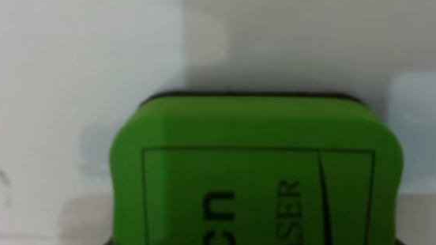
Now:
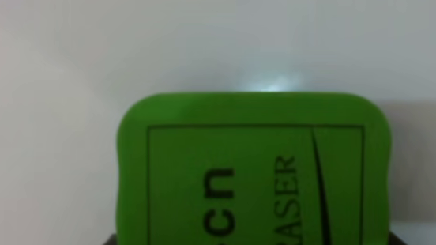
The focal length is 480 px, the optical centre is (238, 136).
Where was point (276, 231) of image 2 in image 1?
moved
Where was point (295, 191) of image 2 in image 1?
moved
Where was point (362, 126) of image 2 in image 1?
moved
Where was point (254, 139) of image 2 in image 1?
moved
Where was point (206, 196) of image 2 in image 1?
moved
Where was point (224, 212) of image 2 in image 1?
moved
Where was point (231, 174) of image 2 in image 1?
moved
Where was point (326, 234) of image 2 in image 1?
moved
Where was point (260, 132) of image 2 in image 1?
moved
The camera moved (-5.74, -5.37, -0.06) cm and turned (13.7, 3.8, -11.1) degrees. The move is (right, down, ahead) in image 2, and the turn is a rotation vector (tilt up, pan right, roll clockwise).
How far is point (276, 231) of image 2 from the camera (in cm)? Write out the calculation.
Same point in image 1: it moved, so can't triangulate
Depth ≈ 9.7 cm
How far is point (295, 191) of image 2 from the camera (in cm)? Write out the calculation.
Same point in image 1: it moved, so can't triangulate
Depth ≈ 9.6 cm
